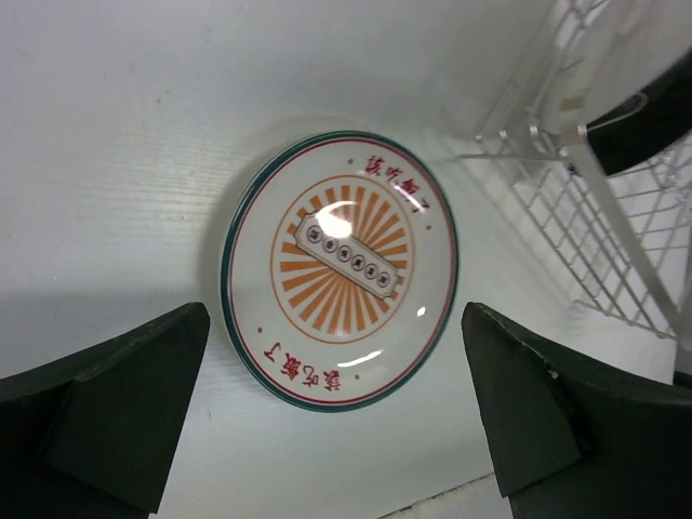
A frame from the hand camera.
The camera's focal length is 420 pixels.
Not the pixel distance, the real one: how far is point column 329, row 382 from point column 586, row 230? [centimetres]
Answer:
33.4 centimetres
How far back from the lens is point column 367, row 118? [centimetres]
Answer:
28.3 centimetres
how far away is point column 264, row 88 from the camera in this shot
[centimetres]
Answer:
24.3 centimetres
